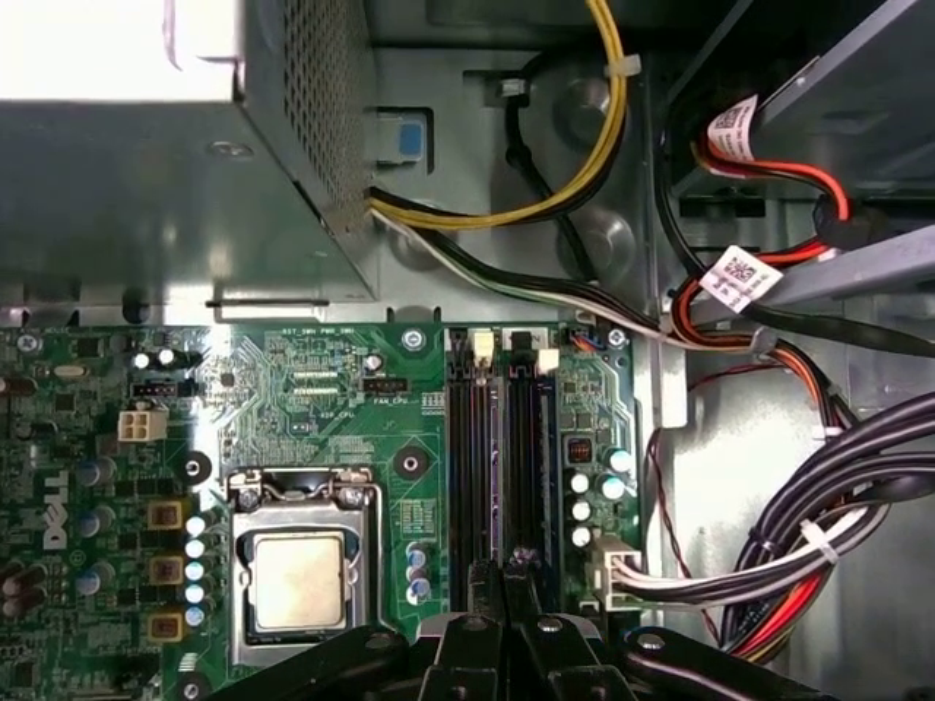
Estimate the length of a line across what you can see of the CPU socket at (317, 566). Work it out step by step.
Physical size ~ 5.0 cm
Edge pixels: (231, 568), (380, 565)
Apparent size = sqrt((380 - 231)**2 + (568 - 565)**2) = 149 px
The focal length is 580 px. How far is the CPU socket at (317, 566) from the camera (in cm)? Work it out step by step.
Depth = focal length * physical size / apparent size = 580 * 5.0 / 149 = 19.5 cm
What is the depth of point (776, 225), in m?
0.22
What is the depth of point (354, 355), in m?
0.20
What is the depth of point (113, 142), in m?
0.07
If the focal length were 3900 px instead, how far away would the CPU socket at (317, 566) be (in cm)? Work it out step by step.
Depth = focal length * physical size / apparent size = 3900 * 5.0 / 149 = 130.9 cm
